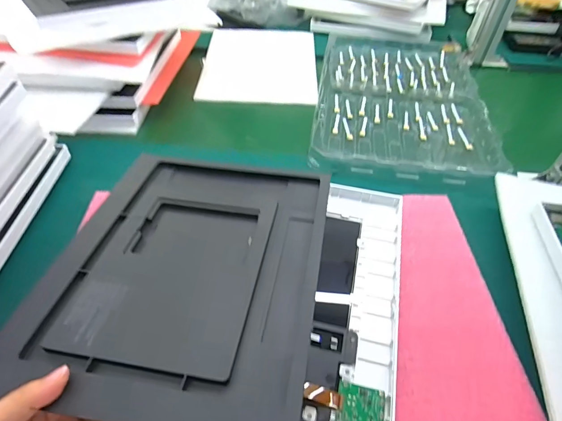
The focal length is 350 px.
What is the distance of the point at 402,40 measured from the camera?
87.4cm

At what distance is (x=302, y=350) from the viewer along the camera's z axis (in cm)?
27.3

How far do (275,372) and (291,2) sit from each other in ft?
3.044

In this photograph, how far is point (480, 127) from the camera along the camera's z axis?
634 millimetres

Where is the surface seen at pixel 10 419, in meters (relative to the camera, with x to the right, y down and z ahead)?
(-0.177, 0.137, 0.231)

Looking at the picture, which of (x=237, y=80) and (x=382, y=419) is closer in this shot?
(x=382, y=419)

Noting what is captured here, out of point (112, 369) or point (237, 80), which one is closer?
point (112, 369)

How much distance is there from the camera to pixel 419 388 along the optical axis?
33.0cm

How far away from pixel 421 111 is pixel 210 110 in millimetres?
405

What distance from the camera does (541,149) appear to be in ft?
3.078

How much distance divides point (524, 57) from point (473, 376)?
0.850 meters

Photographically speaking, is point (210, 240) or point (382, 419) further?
point (210, 240)

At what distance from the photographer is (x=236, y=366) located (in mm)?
271

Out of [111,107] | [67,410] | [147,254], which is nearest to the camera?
[67,410]

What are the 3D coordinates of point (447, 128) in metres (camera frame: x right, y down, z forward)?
(0.300, -0.148, 0.637)

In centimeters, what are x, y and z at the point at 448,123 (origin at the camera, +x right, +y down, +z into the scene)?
(30.6, -15.9, 64.5)

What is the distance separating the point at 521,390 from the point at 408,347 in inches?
4.03

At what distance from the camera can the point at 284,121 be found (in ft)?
2.205

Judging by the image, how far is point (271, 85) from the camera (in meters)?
0.785

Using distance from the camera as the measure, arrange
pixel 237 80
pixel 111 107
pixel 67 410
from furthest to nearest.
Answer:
pixel 237 80, pixel 111 107, pixel 67 410

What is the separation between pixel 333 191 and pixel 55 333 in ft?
1.117

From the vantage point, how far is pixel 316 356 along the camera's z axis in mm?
331

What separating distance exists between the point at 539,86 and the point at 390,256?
90.0 centimetres
